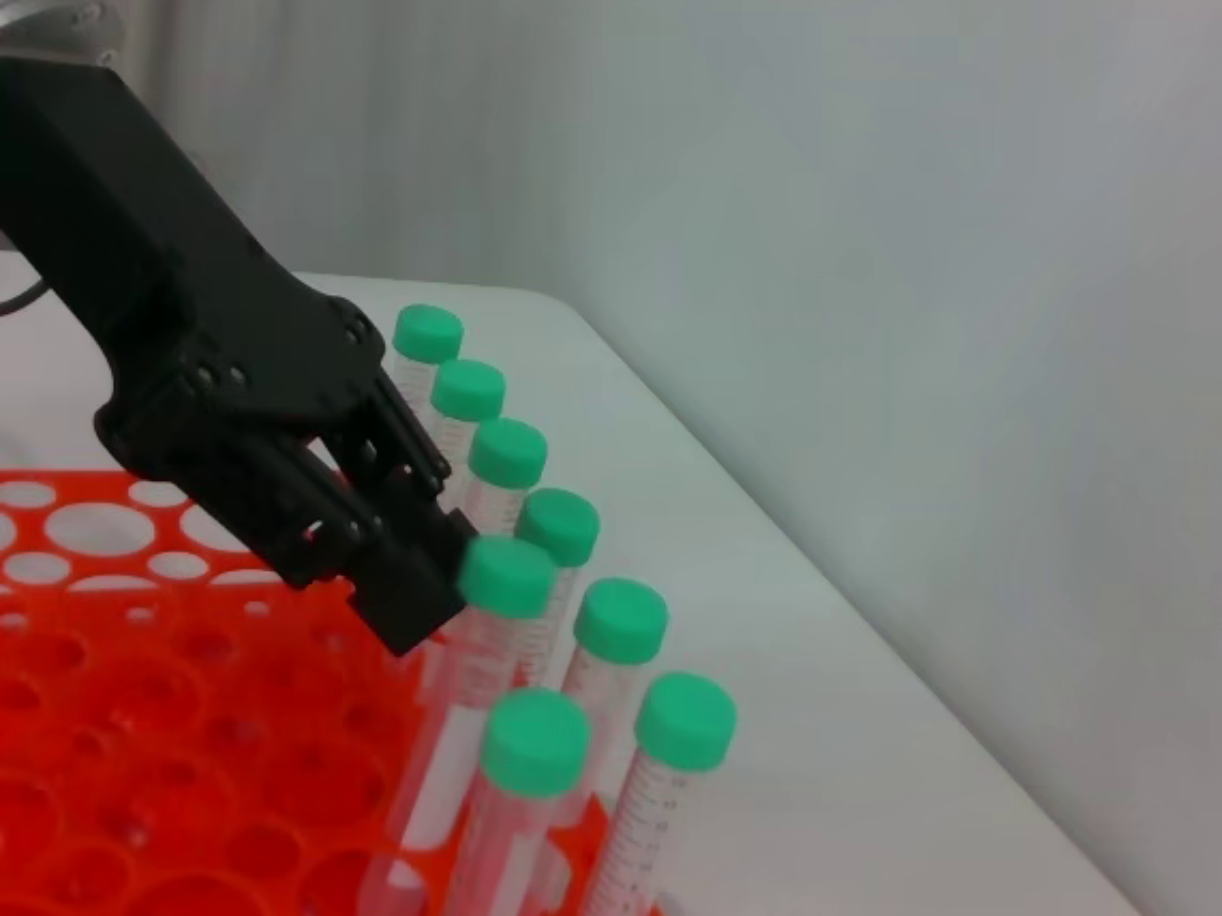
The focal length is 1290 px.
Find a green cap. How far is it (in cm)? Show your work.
Location: (688, 722)
Opposite edges: (670, 767), (703, 677)
Size in the image = √((703 − 670)² + (767 − 677)²) = 96 px
Real size ≈ 2.0 cm
Depth = focal length × real size ÷ size in the image = 1290 × 2.0 ÷ 96 = 26.9 cm
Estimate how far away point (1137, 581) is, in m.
0.439
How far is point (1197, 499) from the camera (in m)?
0.421
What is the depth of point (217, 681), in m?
0.345
